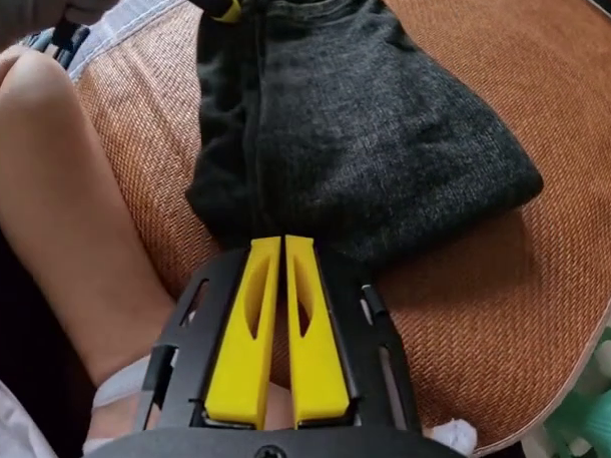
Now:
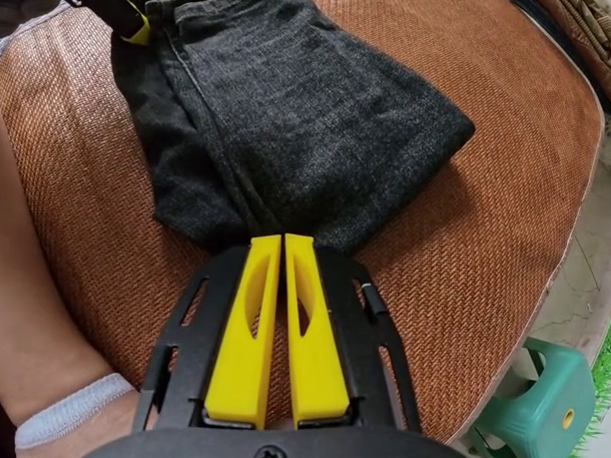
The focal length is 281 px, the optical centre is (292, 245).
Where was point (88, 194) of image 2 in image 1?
[180, 177]
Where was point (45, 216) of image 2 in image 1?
[140, 200]
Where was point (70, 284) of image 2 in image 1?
[164, 255]
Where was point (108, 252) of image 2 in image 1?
[201, 223]
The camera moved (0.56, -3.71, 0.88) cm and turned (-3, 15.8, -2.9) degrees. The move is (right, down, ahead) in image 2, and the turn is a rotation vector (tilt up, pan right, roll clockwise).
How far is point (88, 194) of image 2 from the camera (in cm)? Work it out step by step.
In image 1: (180, 177)
Lens distortion: too large to triangulate
Estimated depth: about 18.3 cm
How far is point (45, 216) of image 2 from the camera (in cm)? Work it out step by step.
In image 1: (140, 200)
Lens distortion: too large to triangulate
Estimated depth: about 17.4 cm
